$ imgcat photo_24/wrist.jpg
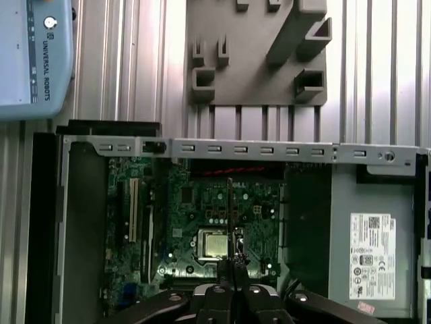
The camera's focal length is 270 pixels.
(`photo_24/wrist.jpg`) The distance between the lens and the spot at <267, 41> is 0.393 metres.
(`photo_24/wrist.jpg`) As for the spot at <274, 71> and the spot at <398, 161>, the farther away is the spot at <274, 71>.
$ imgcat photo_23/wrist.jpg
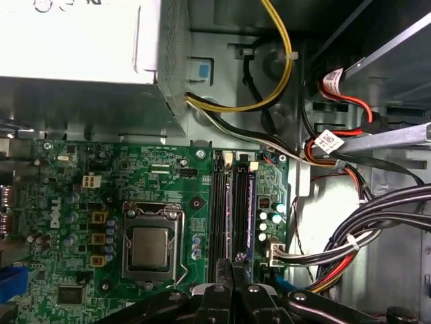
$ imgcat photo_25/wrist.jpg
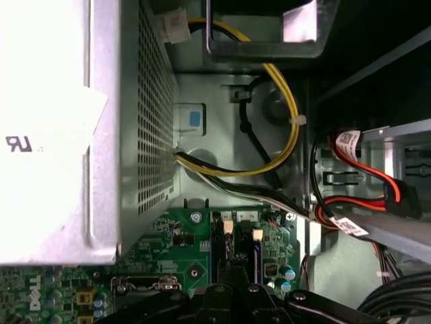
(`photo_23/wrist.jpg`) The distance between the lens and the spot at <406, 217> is 0.164 metres.
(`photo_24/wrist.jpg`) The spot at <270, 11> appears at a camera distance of 0.395 metres.
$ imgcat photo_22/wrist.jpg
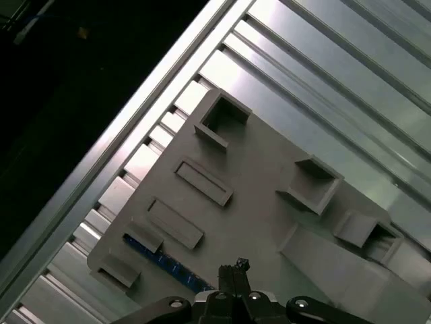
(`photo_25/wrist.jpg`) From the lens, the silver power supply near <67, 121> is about 0.064 metres away.
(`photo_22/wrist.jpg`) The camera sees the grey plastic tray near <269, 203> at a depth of 0.251 metres.
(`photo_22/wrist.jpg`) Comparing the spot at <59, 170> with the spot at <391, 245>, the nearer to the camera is the spot at <391, 245>.
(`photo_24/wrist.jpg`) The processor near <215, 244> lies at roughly 0.373 metres from the camera.
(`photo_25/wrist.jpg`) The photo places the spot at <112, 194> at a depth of 0.064 metres.
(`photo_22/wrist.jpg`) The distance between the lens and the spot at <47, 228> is 0.253 metres.
